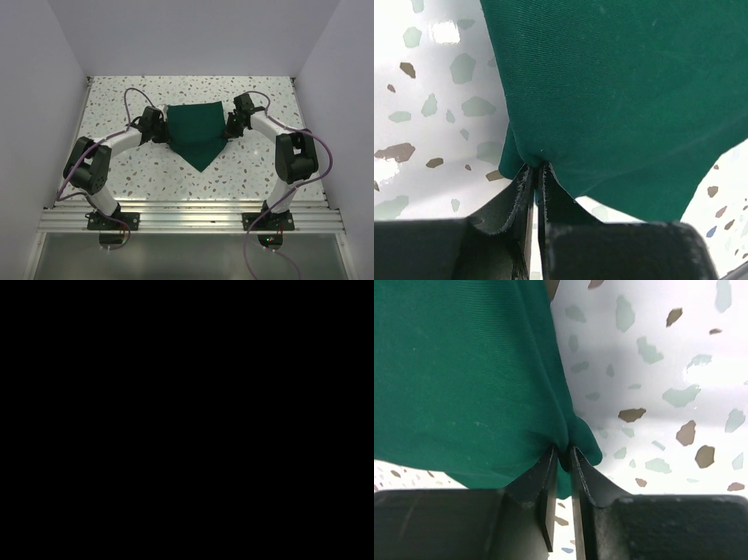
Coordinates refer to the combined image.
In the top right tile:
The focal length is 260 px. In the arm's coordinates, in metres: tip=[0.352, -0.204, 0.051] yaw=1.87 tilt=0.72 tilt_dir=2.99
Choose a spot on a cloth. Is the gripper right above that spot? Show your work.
Cloth: pixel (621, 68)
Spot straight below the gripper: (519, 146)
Gap right in the picture ≈ 0.052 m
Gap up in the picture ≈ 0.055 m
Picture right, in the arm's axes = (cos(yaw), sin(yaw)) = (cos(1.87), sin(1.87)) = (-0.295, 0.956)
Picture up, in the arm's axes = (-sin(yaw), cos(yaw)) = (-0.956, -0.295)
Move = gap right × picture right + gap up × picture up = 0.052 × (-0.295, 0.956) + 0.055 × (-0.956, -0.295) = (-0.068, 0.033) m
Target = tip + move = (0.352, -0.204) + (-0.068, 0.033) = (0.284, -0.171) m
Distance to move = √((-0.068)² + 0.033²) = 0.076 m
Lined up (within 0.02 m)? 0.076 ≥ 0.02, so no
